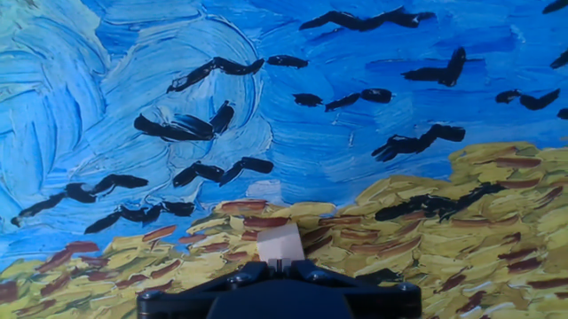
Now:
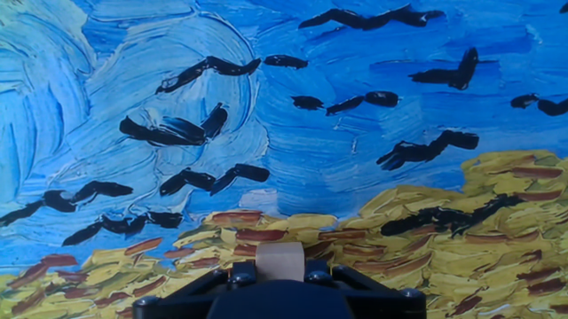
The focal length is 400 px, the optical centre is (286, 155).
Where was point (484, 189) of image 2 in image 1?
[469, 178]
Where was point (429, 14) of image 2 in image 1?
[421, 16]
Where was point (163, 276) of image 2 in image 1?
[178, 260]
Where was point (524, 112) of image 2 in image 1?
[508, 106]
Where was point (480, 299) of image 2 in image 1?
[464, 277]
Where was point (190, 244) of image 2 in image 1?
[202, 230]
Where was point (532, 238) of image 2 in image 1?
[513, 222]
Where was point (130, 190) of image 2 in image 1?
[146, 182]
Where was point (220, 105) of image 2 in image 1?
[227, 103]
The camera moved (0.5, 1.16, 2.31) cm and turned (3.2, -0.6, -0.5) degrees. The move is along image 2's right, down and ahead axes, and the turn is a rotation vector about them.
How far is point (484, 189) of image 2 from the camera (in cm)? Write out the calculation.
Same point in image 1: (469, 178)
Lens distortion: small
With the camera's turn undone = (469, 178) rotated by (-3.2, 0.6, 0.5) degrees = (475, 202)
Shift in y = 202 − 189 = 13 px
Pixels from centre = 202 − 155 = 47 px
Depth = (focal length × move down − pixels from centre × move ahead) / shift = (400 × 1.16 − 47 × 2.31) / 13 = (464 − 108.57) / 13 = 355.43 / 13 = 27.3 cm
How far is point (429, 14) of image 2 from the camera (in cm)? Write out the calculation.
Same point in image 1: (421, 16)
Lens distortion: small
With the camera's turn undone = (421, 16) rotated by (-3.2, 0.6, 0.5) degrees = (424, 41)
Shift in y = 41 − 14 = 27 px
Pixels from centre = 41 − 155 = -114 px
Depth = (focal length × move down − pixels from centre × move ahead) / shift = (400 × 1.16 − (-114) × 2.31) / 27 = (464 − (-263.34)) / 27 = 727.34 / 27 = 26.9 cm
